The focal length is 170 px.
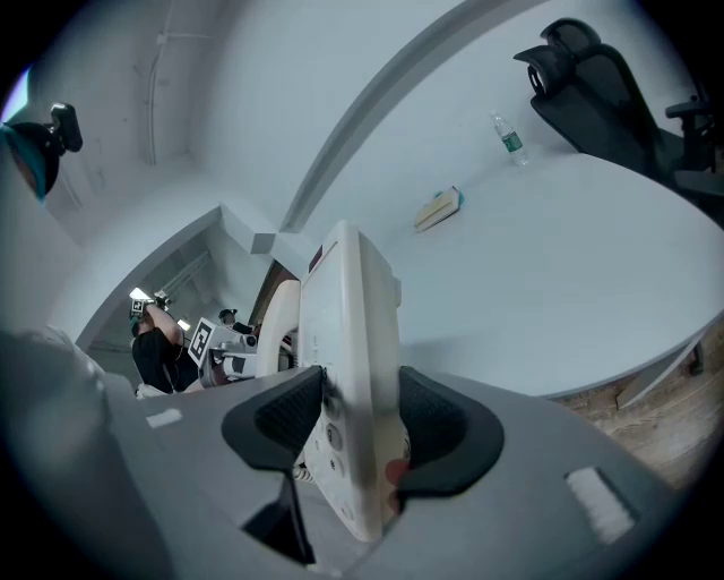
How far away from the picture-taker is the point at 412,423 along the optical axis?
0.242 ft

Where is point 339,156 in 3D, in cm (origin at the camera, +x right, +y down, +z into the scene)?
(-16.3, -93.2, 104.9)

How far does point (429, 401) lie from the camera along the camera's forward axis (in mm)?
65

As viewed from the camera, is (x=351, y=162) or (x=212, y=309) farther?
(x=212, y=309)

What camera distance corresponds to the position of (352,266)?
97mm

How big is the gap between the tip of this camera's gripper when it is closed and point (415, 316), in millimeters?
354

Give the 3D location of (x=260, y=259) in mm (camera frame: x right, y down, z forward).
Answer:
(-1496, -397, 2283)

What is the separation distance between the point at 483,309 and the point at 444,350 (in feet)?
0.356

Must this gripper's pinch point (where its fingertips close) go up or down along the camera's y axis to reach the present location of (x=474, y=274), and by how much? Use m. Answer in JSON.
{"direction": "up", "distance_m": 0.082}

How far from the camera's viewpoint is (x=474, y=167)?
2.504ft

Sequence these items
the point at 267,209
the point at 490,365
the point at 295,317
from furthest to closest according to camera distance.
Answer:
the point at 267,209 > the point at 490,365 > the point at 295,317

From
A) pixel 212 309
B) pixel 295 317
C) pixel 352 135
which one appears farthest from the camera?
pixel 212 309

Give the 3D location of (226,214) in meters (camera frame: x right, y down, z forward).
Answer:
(-1.424, -0.759, 1.440)

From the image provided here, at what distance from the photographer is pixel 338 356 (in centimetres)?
8.5

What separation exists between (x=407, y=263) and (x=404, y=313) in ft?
0.920

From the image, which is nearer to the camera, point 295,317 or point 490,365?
point 295,317

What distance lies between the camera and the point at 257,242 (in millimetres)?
1617

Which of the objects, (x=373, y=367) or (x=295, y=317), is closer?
(x=373, y=367)

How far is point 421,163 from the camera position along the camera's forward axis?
882mm

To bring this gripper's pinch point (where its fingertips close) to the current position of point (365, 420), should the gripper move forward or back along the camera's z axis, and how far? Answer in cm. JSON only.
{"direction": "back", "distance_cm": 3.4}

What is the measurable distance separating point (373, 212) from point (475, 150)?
79.4 cm

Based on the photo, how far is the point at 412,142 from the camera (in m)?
0.818

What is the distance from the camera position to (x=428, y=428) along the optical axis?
2.45 inches

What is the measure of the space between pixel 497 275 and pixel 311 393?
38.9cm

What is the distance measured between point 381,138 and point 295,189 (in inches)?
29.54

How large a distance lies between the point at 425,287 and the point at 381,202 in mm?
914

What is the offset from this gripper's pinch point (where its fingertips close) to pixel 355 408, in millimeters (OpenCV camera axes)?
(4, 6, -33)
